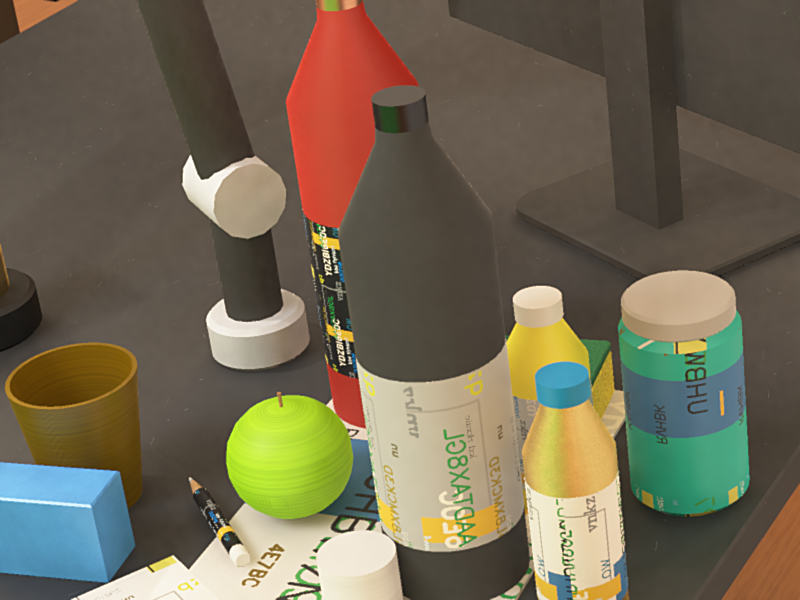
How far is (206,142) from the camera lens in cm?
144.9

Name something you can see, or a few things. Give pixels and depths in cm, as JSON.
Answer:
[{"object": "pen", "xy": [220, 525], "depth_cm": 131.8}, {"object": "bottle", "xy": [573, 492], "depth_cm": 114.7}]

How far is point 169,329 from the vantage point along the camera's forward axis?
1.600 meters

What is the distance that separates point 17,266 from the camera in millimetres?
1738

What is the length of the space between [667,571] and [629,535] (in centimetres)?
4.6

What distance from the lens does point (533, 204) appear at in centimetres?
170.0

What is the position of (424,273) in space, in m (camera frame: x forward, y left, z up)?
(1.126, -0.013, 0.015)

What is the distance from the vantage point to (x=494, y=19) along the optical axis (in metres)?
1.782

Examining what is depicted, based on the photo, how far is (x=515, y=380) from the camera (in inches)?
49.85

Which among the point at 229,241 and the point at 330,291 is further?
the point at 229,241

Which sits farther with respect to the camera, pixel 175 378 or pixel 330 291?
pixel 175 378

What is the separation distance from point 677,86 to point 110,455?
0.542 metres

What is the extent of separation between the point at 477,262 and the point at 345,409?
0.317 m

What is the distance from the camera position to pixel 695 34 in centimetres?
154.7

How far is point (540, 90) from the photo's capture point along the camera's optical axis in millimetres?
1948

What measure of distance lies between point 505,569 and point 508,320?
35.0 cm

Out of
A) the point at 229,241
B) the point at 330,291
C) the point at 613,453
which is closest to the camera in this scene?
the point at 613,453

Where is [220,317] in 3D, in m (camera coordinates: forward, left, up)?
(1.531, 0.134, -0.013)
